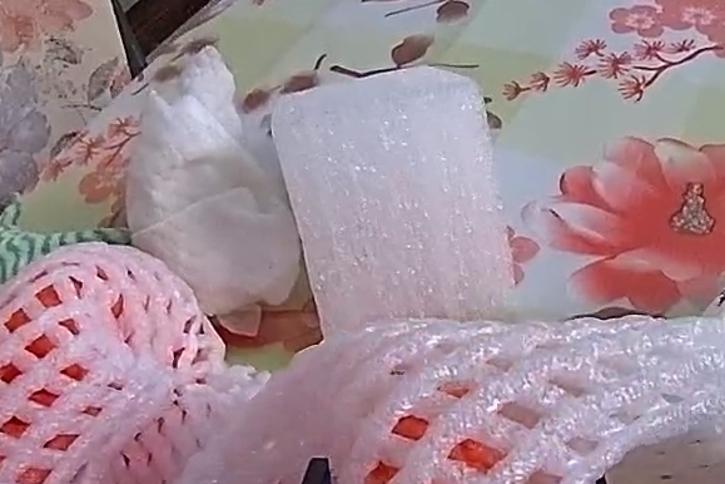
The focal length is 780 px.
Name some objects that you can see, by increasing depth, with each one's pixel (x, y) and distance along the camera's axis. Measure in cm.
- white foam sheet: [391, 179], 18.3 cm
- crumpled white tissue: [205, 197], 19.9 cm

